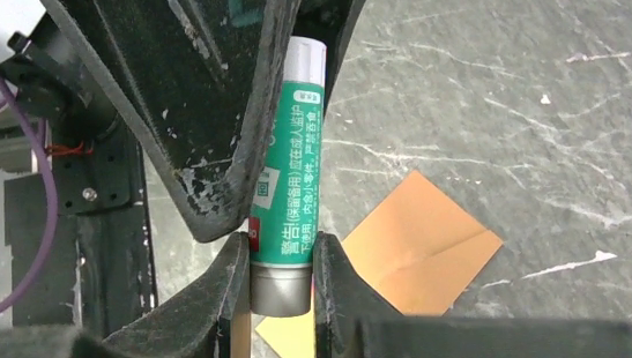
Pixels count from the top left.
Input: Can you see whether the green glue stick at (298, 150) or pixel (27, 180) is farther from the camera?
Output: Probably pixel (27, 180).
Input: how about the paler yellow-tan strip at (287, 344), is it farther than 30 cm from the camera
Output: yes
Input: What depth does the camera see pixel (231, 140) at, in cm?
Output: Approximately 11 cm.
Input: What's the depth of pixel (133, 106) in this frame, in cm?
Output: Estimated at 12 cm.
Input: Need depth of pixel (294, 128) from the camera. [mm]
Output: I'd say 130 mm.
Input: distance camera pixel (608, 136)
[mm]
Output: Approximately 542 mm.
